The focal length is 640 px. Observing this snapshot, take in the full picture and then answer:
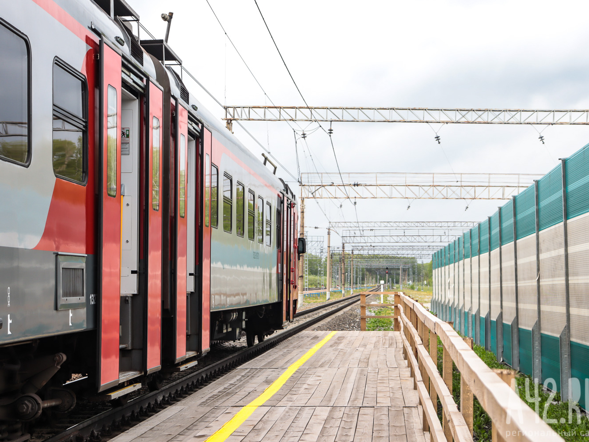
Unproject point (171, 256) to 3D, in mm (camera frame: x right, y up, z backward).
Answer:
(-1446, -414, -7569)

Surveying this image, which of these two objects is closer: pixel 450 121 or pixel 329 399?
pixel 329 399

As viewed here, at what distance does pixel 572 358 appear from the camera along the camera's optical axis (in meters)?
8.40

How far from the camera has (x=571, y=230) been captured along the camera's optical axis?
28.2ft

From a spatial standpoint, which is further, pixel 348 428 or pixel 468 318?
pixel 468 318

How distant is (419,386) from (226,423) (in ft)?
6.26

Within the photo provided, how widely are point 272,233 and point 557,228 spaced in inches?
277

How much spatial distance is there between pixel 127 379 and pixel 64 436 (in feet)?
2.50

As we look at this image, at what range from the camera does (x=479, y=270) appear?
1689 cm

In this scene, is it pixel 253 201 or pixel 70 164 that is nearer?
pixel 70 164

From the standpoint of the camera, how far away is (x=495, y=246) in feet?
48.2

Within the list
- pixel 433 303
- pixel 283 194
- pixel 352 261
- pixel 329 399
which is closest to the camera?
pixel 329 399

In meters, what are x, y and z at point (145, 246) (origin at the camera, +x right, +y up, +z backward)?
(-1.56, -0.27, -6.74)

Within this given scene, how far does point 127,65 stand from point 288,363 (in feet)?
19.9

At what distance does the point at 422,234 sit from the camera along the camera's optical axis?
2731 inches

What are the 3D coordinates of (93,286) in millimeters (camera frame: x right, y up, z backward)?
(-1702, -551, -5425)

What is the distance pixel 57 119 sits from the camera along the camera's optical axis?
495 cm

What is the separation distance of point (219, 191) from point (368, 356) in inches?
166

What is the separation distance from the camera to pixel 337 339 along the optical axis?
50.2ft

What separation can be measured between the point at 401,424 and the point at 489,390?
163 inches

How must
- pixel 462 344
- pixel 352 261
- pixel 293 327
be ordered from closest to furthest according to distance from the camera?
pixel 462 344 → pixel 293 327 → pixel 352 261

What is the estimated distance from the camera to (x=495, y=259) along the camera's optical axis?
1443 centimetres

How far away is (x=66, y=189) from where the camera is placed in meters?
4.96
